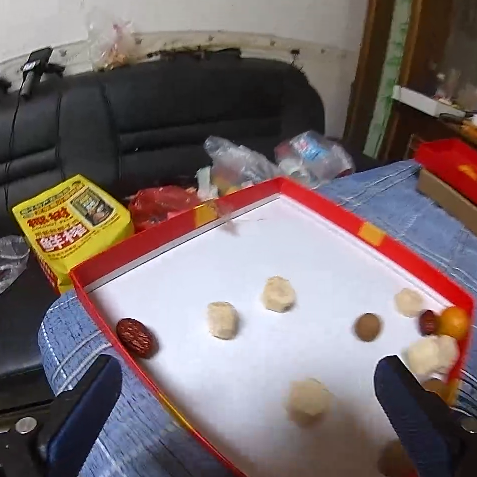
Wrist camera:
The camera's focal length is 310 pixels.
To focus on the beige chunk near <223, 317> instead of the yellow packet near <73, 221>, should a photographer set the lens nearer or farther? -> nearer
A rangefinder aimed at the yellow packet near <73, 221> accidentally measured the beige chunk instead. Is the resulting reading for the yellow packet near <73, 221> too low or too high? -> too low
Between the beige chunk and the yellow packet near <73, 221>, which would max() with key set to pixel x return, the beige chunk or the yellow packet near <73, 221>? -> the beige chunk
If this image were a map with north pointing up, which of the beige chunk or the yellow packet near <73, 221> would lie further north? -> the yellow packet
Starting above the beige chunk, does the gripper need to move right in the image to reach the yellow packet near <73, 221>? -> no
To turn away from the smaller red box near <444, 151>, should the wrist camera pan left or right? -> left
